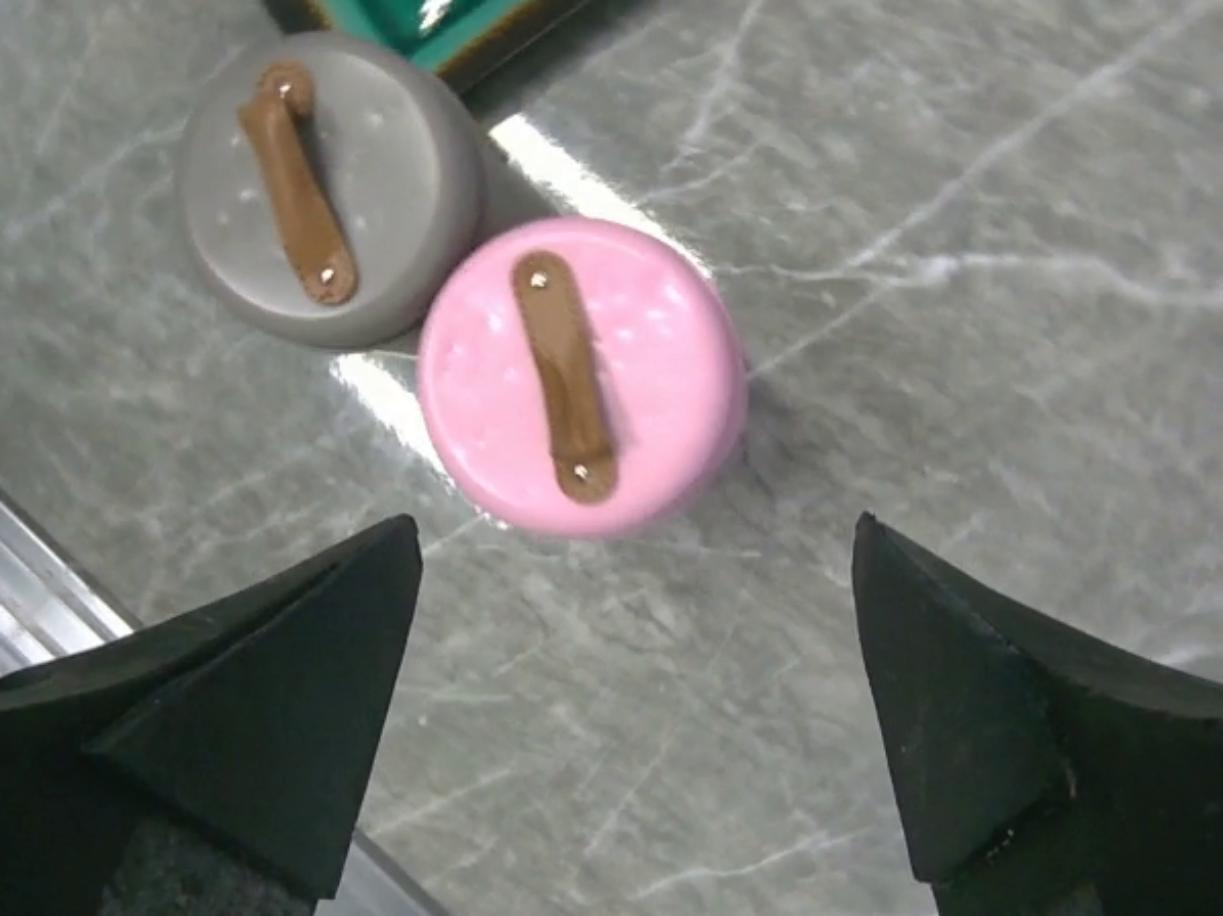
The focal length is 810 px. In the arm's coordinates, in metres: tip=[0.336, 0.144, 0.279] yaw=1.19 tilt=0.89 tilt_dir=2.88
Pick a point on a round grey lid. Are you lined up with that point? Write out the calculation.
Round grey lid: pixel (387, 135)
Going straight down, the gripper lands at: (699, 497)
Offset right in the image ≈ -0.102 m
Offset up in the image ≈ 0.120 m
Image right, in the arm's axes = (cos(yaw), sin(yaw)) = (cos(1.19), sin(1.19)) = (0.372, 0.928)
Image up, in the arm's axes = (-sin(yaw), cos(yaw)) = (-0.928, 0.372)
Move = offset right * image right + offset up * image up = -0.102 * (0.372, 0.928) + 0.120 * (-0.928, 0.372) = (-0.149, -0.050) m
Goal = tip + move = (0.336, 0.144) + (-0.149, -0.050) = (0.187, 0.094) m
Distance to move = sqrt((-0.149)^2 + (-0.050)^2) = 0.157 m
Lined up (within 0.02 m)? 0.157 >= 0.02, so no
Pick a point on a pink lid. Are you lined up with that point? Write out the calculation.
Pink lid: pixel (669, 358)
Going straight down, the gripper lands at: (699, 497)
Offset right in the image ≈ -0.008 m
Offset up in the image ≈ 0.044 m
Image right, in the arm's axes = (cos(yaw), sin(yaw)) = (cos(1.19), sin(1.19)) = (0.372, 0.928)
Image up, in the arm's axes = (-sin(yaw), cos(yaw)) = (-0.928, 0.372)
Move = offset right * image right + offset up * image up = -0.008 * (0.372, 0.928) + 0.044 * (-0.928, 0.372) = (-0.044, 0.009) m
Goal = tip + move = (0.336, 0.144) + (-0.044, 0.009) = (0.292, 0.153) m
Distance to move = sqrt((-0.044)^2 + 0.009^2) = 0.045 m
Lined up (within 0.02 m)? 0.045 >= 0.02, so no
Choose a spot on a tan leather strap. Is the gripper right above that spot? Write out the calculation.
Tan leather strap: pixel (313, 246)
Going straight down, the gripper lands at: (699, 497)
Offset right in the image ≈ -0.126 m
Offset up in the image ≈ 0.082 m
Image right, in the arm's axes = (cos(yaw), sin(yaw)) = (cos(1.19), sin(1.19)) = (0.372, 0.928)
Image up, in the arm's axes = (-sin(yaw), cos(yaw)) = (-0.928, 0.372)
Move = offset right * image right + offset up * image up = -0.126 * (0.372, 0.928) + 0.082 * (-0.928, 0.372) = (-0.123, -0.086) m
Goal = tip + move = (0.336, 0.144) + (-0.123, -0.086) = (0.213, 0.058) m
Distance to move = sqrt((-0.123)^2 + (-0.086)^2) = 0.150 m
Lined up (within 0.02 m)? 0.150 >= 0.02, so no
